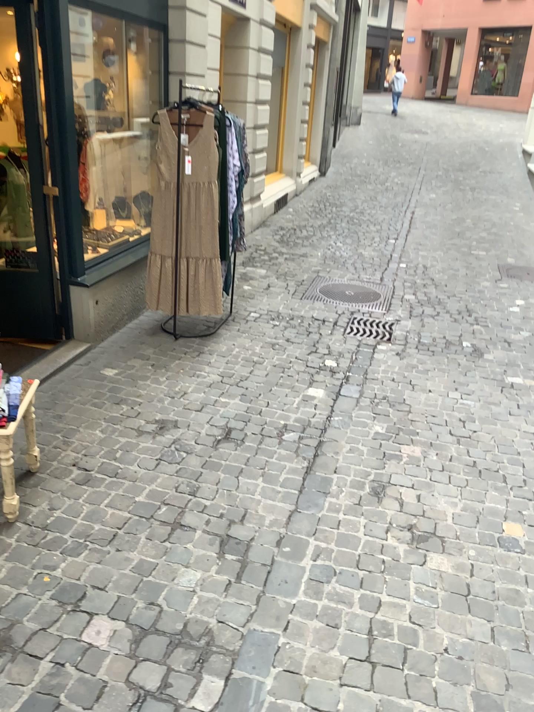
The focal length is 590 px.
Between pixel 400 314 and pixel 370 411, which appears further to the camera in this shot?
pixel 400 314

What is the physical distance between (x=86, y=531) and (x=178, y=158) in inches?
99.7

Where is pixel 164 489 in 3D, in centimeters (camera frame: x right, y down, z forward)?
(-46, 64, 266)

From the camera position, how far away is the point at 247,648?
1.89m

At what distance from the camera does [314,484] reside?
281cm

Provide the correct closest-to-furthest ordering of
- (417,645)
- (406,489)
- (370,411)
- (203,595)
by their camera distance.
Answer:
(417,645), (203,595), (406,489), (370,411)

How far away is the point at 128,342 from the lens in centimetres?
425

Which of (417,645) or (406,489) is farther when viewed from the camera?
(406,489)

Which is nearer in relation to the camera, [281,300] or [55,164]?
[55,164]

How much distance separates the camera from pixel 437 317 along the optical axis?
489 centimetres

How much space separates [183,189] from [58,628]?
288cm

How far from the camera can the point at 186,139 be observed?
389cm

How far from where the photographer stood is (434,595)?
2.17 m

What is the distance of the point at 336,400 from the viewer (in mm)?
3615

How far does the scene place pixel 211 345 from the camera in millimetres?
4230

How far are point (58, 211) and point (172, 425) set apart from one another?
1614 millimetres

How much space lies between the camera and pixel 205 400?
11.4ft

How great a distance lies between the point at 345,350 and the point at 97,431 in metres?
1.95

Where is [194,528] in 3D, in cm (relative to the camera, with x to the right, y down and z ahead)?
(-29, 74, 243)

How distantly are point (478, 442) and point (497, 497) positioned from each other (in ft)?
1.72

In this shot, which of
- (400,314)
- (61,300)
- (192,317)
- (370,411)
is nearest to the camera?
(370,411)

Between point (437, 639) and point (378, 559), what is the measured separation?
39 cm

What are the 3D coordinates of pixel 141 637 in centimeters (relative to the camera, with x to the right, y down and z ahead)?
(-41, 95, 193)
